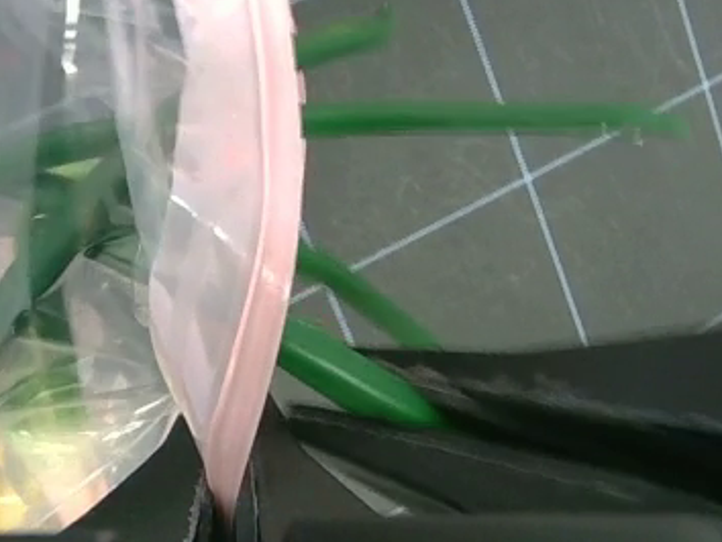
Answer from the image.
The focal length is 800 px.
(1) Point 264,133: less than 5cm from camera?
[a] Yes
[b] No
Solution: b
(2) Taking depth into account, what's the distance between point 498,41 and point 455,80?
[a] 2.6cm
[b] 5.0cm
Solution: a
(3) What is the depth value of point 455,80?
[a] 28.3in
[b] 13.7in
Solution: b
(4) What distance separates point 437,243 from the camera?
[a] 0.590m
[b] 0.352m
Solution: b
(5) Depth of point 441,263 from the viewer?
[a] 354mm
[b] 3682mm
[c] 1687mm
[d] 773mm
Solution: a
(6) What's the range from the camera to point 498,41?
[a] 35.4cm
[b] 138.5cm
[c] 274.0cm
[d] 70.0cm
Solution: a
